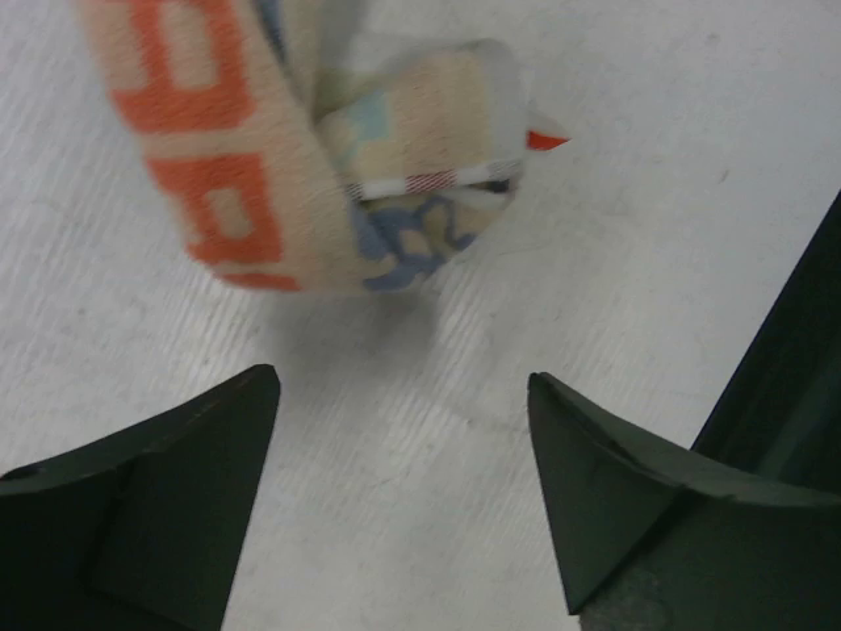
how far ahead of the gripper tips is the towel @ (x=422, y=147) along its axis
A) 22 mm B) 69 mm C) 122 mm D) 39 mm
B
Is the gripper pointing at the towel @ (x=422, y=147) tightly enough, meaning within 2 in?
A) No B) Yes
B
